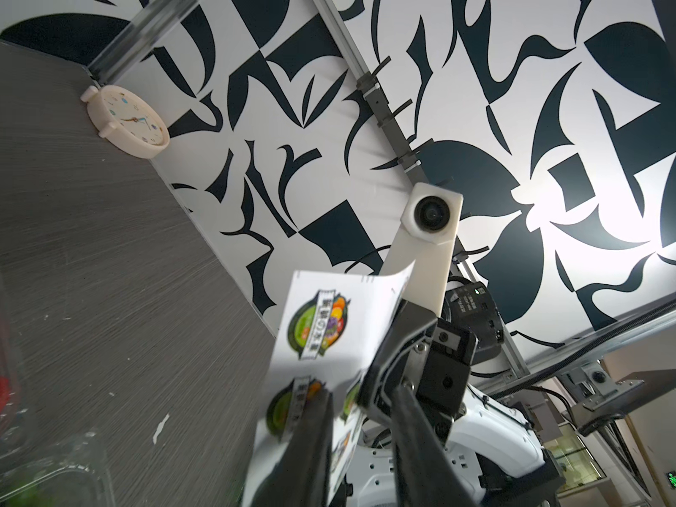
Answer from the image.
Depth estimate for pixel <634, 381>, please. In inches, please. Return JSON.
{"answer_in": 21.3}
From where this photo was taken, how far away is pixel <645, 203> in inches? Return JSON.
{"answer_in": 19.9}
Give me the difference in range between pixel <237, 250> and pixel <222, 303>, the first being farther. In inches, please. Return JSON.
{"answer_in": 4.7}
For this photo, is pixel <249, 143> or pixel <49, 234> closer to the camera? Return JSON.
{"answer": "pixel <49, 234>"}
